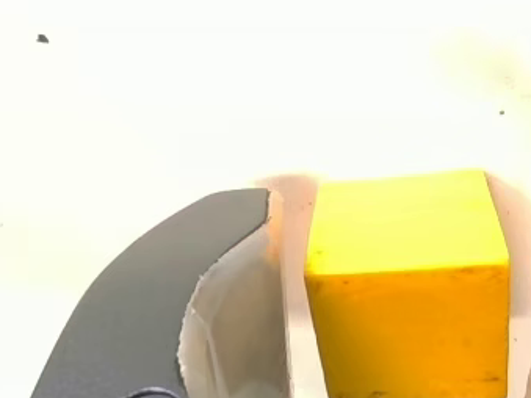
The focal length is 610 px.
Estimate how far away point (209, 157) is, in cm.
15.8
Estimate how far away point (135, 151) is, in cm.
16.0
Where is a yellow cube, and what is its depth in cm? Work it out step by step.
Location: (411, 314)
Edge pixels: (308, 291), (510, 284)
Apparent span = sqrt((510 - 308)**2 + (291 - 284)**2) = 202 px
True span ~ 3.8 cm
Depth = focal length * true span / apparent span = 610 * 3.8 / 202 = 11.5 cm
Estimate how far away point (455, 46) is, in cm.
13.4
